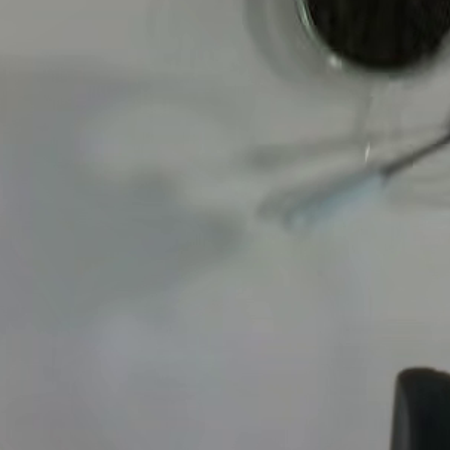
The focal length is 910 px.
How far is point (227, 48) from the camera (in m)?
0.484
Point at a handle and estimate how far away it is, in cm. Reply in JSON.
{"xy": [306, 207], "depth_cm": 49.7}
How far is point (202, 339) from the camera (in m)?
0.497
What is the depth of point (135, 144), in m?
0.483
